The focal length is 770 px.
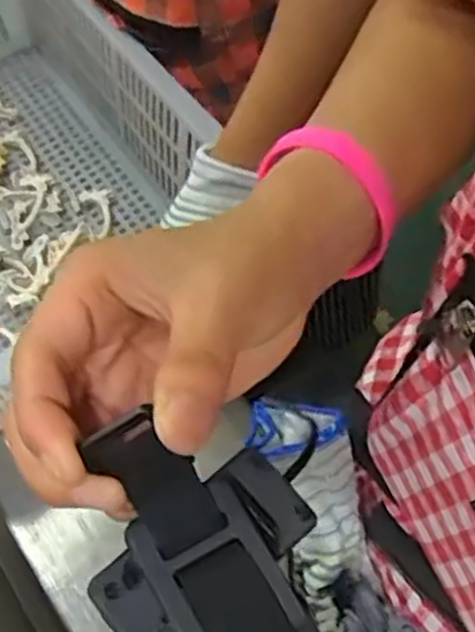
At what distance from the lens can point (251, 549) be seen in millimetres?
216

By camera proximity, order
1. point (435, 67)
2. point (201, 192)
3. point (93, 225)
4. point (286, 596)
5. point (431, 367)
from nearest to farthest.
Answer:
point (286, 596) → point (431, 367) → point (435, 67) → point (201, 192) → point (93, 225)

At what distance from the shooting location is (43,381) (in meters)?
0.213

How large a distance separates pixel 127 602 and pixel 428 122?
241mm

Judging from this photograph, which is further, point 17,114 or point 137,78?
point 17,114

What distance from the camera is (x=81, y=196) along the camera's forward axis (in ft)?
2.673

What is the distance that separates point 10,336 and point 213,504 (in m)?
0.551

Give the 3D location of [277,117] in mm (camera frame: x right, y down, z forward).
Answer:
(26, -138, 592)

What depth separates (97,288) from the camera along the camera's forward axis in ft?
0.769

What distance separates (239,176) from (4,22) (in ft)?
1.542

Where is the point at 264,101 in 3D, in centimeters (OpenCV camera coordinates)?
(1.7, -14.8, 58.7)

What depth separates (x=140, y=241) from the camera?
0.832ft

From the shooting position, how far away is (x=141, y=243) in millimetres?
254

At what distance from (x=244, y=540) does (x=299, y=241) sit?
10.1 cm

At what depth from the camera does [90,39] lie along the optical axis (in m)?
0.792

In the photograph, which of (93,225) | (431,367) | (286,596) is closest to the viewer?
(286,596)

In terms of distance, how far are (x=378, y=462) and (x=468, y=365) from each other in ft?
0.346

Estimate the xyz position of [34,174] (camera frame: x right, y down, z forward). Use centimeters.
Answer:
(-21.3, -14.4, 82.1)

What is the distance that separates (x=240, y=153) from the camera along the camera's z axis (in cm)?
60.1

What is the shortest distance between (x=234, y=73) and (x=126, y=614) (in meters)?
0.607

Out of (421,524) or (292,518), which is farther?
(421,524)

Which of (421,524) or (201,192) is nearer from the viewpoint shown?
(421,524)

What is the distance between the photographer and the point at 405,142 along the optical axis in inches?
14.00
